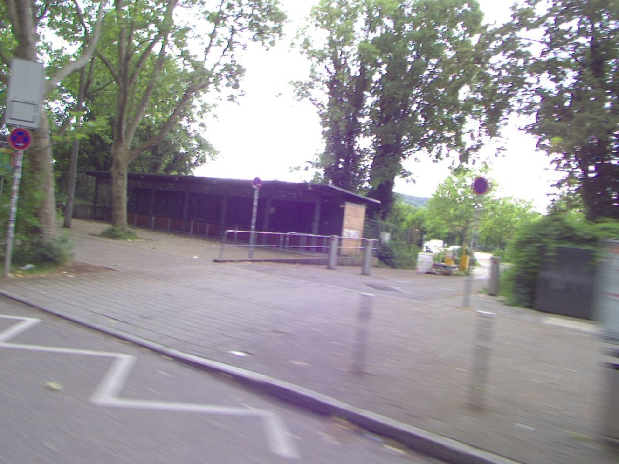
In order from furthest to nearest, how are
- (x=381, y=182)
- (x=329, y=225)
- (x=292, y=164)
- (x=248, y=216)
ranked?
(x=292, y=164) > (x=381, y=182) > (x=248, y=216) > (x=329, y=225)

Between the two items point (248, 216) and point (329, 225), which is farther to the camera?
point (248, 216)

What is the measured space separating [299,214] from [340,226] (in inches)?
101

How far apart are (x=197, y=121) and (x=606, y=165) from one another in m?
30.6

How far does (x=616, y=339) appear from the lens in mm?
4105

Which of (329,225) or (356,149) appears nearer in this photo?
(329,225)

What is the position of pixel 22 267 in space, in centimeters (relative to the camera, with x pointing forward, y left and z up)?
(918, 579, -69)

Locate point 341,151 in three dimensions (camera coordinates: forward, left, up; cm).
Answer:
(3048, -213, 514)

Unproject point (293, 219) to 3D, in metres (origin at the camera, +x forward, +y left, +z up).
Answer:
(24.72, 0.87, 0.65)

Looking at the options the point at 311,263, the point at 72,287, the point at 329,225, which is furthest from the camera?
the point at 329,225

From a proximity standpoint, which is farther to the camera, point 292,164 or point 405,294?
point 292,164

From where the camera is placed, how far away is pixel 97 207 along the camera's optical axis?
28627 millimetres

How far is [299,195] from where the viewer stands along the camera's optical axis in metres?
22.9

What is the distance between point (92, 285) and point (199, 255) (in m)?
7.44

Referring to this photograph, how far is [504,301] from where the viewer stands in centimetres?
1302

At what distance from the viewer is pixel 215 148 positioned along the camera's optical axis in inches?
1651

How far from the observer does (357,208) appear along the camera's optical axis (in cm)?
2438

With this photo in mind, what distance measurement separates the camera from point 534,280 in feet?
39.5

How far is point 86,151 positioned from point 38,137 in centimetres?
3177

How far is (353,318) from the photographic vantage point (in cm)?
831

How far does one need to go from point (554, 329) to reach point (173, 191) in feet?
75.3

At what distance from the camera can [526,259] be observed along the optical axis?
11820mm

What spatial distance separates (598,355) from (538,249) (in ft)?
15.5
